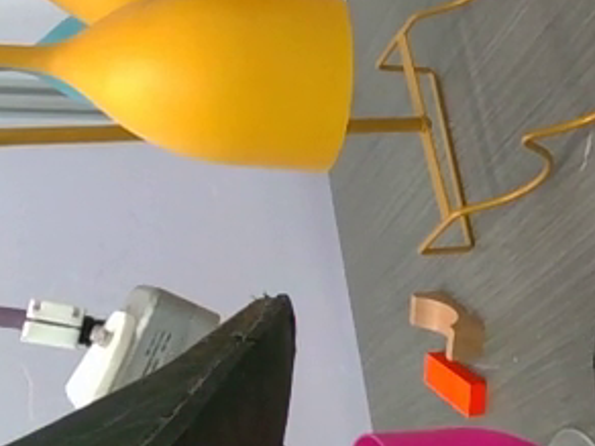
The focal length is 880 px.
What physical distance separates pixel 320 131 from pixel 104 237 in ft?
1.98

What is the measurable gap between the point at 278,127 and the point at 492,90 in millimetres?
271

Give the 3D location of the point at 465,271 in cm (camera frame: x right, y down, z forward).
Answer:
(12.6, 3.6, 64.7)

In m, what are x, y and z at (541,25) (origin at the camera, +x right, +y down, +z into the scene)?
(0.153, -0.125, 0.539)

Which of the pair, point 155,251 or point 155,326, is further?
point 155,251

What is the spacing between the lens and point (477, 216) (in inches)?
24.65

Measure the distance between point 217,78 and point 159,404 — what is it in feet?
0.89

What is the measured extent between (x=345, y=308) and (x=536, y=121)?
461 mm

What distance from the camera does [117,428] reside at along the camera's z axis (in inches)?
3.82

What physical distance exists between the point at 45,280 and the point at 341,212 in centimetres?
29.3

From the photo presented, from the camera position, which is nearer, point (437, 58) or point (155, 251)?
point (437, 58)

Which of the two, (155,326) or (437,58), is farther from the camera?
(437,58)

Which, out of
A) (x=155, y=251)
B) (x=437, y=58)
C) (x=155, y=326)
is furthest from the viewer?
(x=155, y=251)

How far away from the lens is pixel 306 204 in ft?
3.34

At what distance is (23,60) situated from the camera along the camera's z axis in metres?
0.38

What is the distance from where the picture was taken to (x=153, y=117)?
0.37 metres

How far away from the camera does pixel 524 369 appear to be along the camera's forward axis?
0.57 meters

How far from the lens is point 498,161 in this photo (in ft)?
1.95

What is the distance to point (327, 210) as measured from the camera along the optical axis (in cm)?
101.8

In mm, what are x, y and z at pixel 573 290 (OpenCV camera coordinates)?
(165, 40, 509)

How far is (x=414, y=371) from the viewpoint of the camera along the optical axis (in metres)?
0.74

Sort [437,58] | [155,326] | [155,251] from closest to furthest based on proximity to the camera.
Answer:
[155,326], [437,58], [155,251]

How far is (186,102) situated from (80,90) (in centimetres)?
4.7
